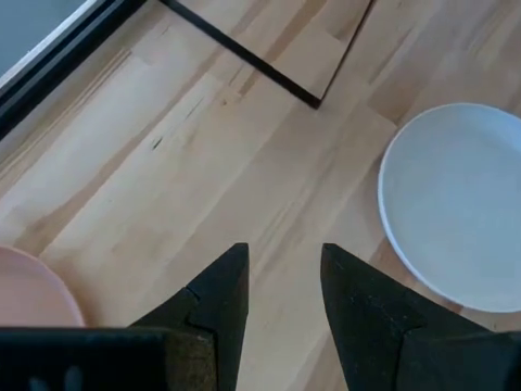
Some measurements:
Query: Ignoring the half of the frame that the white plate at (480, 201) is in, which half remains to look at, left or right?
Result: left
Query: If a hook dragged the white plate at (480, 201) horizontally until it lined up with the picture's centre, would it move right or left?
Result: left
